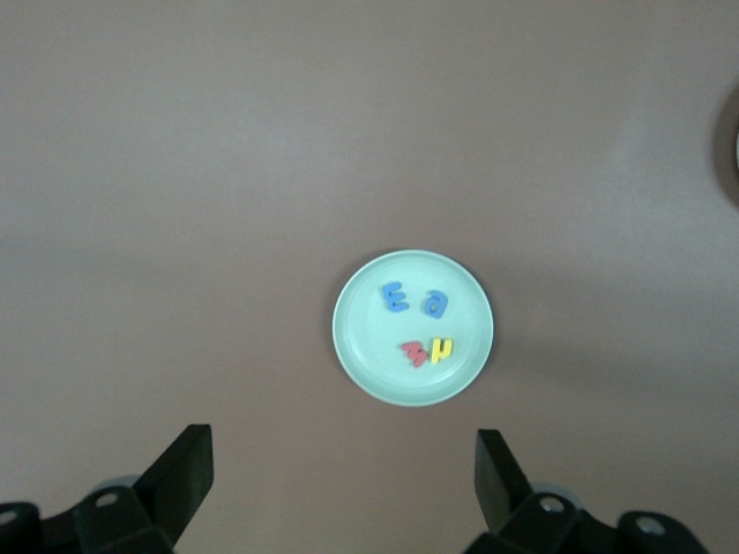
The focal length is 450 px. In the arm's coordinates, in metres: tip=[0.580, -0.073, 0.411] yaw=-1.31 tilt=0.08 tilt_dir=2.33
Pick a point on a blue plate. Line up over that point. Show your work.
Blue plate: pixel (409, 299)
Where the gripper would land: (388, 289)
Gap right in the picture ≈ 0.026 m
Gap up in the picture ≈ -0.014 m
Picture right, in the arm's axes = (cos(yaw), sin(yaw)) = (cos(-1.31), sin(-1.31)) = (0.258, -0.966)
Picture up, in the arm's axes = (-sin(yaw), cos(yaw)) = (0.966, 0.258)
Move = gap right × picture right + gap up × picture up = 0.026 × (0.258, -0.966) + (-0.014) × (0.966, 0.258) = (-0.007, -0.029) m
Goal = tip + move = (0.580, -0.073) + (-0.007, -0.029) = (0.573, -0.102) m
Length of the move = √((-0.007)² + (-0.029)²) = 0.030 m
Already lined up (within 0.02 m)? 0.030 ≥ 0.02, so no
